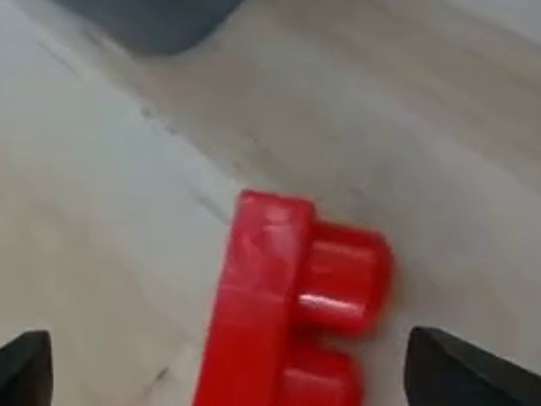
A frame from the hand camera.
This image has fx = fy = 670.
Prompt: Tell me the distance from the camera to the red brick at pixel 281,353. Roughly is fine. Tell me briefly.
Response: 15 cm from the camera.

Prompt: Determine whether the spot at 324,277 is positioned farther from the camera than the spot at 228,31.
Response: no

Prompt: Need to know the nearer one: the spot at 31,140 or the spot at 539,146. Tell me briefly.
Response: The spot at 539,146, by the look of it.

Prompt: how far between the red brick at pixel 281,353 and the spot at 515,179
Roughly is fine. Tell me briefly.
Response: Roughly 7 cm.

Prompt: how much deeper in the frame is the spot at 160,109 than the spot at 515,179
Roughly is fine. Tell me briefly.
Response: Estimated 3 cm.

